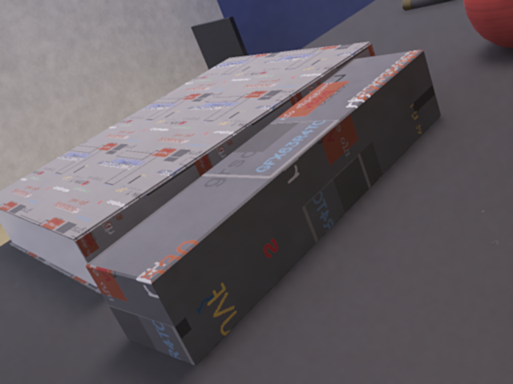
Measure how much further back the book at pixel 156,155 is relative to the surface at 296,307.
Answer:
About 113 mm
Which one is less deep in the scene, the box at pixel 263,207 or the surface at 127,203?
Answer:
The box at pixel 263,207
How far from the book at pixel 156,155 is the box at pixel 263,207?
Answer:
About 120 mm
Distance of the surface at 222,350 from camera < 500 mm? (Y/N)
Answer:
Y
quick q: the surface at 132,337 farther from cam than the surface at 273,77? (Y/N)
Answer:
N
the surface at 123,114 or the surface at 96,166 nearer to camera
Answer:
The surface at 96,166
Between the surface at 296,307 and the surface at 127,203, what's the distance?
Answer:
About 107 mm
